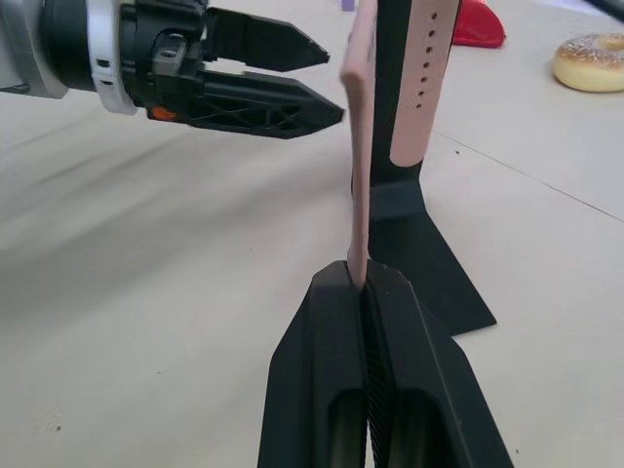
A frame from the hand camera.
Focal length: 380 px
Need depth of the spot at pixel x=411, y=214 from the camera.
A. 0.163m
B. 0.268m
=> B
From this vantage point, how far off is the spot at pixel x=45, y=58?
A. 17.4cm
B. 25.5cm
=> A
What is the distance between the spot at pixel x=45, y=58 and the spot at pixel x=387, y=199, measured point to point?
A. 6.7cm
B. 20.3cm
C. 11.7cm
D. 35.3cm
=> B
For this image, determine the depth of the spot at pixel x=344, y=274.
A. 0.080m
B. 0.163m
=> A
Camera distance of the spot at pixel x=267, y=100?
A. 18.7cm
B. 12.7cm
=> A
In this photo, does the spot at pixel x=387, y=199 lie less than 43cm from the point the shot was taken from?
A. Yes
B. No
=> A
